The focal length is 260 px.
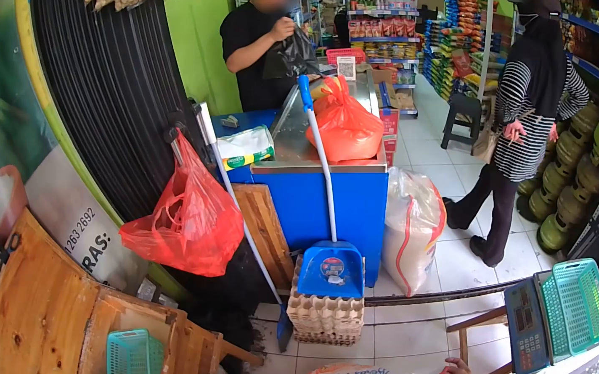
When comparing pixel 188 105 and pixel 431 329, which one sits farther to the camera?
pixel 431 329

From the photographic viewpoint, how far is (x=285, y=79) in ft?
3.637

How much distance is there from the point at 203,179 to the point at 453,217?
149.9 cm

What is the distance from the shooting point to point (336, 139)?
2.632 feet

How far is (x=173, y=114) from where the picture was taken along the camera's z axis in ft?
2.053

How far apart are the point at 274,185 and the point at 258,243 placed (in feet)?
1.115

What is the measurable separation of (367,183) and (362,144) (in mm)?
138

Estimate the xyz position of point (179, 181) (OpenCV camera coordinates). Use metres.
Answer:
(-0.344, -0.016, 0.683)

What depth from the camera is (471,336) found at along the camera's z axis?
0.989m

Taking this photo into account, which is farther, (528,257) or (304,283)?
(528,257)

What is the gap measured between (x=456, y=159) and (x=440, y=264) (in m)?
1.090

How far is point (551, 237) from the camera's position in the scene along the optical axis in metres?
1.041

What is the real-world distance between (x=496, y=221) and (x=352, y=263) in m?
0.817

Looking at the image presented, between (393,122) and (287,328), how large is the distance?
1327 millimetres

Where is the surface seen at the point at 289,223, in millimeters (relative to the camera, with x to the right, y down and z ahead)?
(-43, 151, 1074)

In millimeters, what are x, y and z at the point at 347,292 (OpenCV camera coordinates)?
(180, 414, 941)

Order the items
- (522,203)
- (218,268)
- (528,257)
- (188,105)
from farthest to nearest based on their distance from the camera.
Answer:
(522,203) > (528,257) > (218,268) > (188,105)

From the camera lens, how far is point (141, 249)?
568mm

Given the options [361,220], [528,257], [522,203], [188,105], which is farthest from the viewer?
[522,203]

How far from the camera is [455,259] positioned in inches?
52.43

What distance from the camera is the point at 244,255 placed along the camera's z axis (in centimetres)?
104.7

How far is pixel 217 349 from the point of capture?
0.767 meters

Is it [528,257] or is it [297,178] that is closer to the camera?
[297,178]
